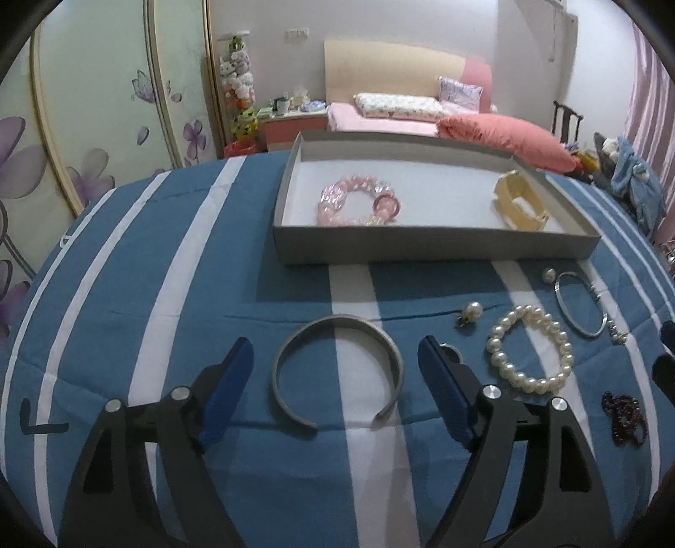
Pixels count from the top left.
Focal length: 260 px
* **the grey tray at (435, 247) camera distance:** 0.170 metres
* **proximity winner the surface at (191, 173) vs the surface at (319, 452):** The surface at (319, 452)
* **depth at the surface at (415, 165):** 0.298 metres
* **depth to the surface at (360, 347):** 0.139 metres
